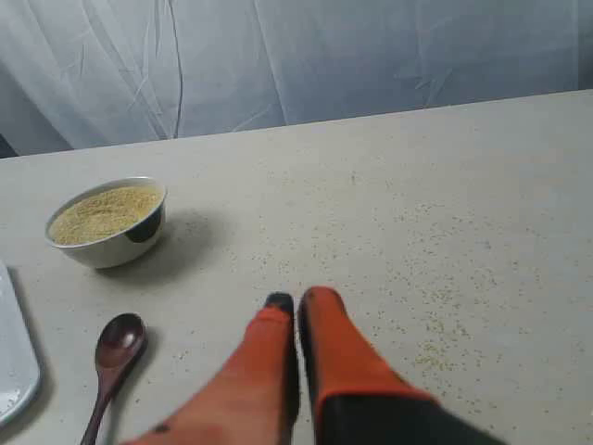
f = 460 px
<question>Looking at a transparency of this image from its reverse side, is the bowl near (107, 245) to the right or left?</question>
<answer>right</answer>
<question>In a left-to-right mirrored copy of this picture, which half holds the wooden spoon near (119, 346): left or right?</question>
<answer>right</answer>
